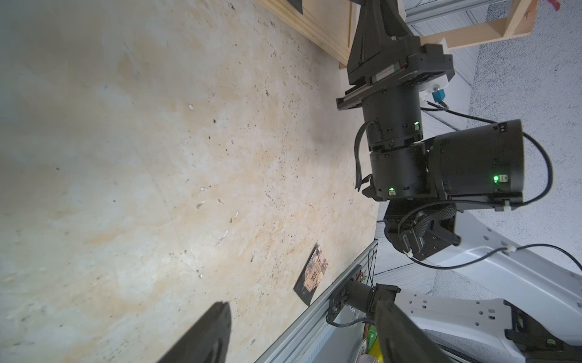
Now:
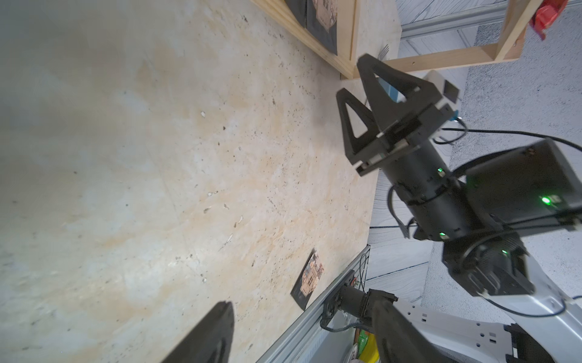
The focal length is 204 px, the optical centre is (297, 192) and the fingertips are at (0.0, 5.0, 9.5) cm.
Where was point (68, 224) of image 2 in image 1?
[54, 221]
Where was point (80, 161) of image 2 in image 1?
[63, 157]
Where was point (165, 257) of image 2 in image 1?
[158, 253]
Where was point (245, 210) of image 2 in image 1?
[241, 205]
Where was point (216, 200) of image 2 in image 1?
[210, 195]
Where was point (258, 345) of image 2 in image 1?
[261, 341]
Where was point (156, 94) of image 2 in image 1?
[140, 87]
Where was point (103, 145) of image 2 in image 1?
[86, 140]
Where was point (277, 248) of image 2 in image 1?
[277, 243]
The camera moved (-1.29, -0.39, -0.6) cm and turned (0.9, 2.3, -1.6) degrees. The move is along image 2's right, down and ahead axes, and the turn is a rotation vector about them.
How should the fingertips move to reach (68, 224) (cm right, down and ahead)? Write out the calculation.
Same point in image 1: (54, 221)
Lens distortion: small
Corrected for the turn = (54, 221) rotated by (-0.9, -2.3, 1.6) degrees = (32, 219)
Disparity in x = 32 - 68 = -36 px
Pixels from centre = 32 - 297 = -265 px
Depth = (focal length · move right - pixels from centre · move ahead) / disparity = (204 · (-1.29) - (-265) · (-0.6)) / (-36) = (-263.16 - 159) / (-36) = -422.16 / (-36) = 11.7 cm
Right of the camera ≈ -13.2 cm
Down from the camera ≈ 1.7 cm
From the fingertips = (right, down, depth) - fingertips = (-13.2, 1.7, 11.7) - (0.0, 5.0, 9.5) = (-13.2, -3.3, 2.2) cm
Would closing now pinch that exact spot? no
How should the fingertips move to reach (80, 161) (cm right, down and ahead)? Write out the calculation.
Same point in image 1: (63, 157)
Lens distortion: small
Corrected for the turn = (63, 157) rotated by (-0.9, -2.3, 1.6) degrees = (45, 152)
Disparity in x = 45 - 80 = -35 px
Pixels from centre = 45 - 297 = -252 px
Depth = (focal length · move right - pixels from centre · move ahead) / disparity = (204 · (-1.29) - (-252) · (-0.6)) / (-35) = (-263.16 - 151.2) / (-35) = -414.36 / (-35) = 11.8 cm
Right of the camera = (x - centre x) · depth / focal length = (80 - 297) · 11.8 / 204 = -12.6 cm
Down from the camera = (y - centre y) · depth / focal length = (161 - 192) · 11.8 / 204 = -1.8 cm
From the fingertips = (right, down, depth) - fingertips = (-12.6, -1.8, 11.8) - (0.0, 5.0, 9.5) = (-12.6, -6.8, 2.3) cm
Would closing now pinch that exact spot? no
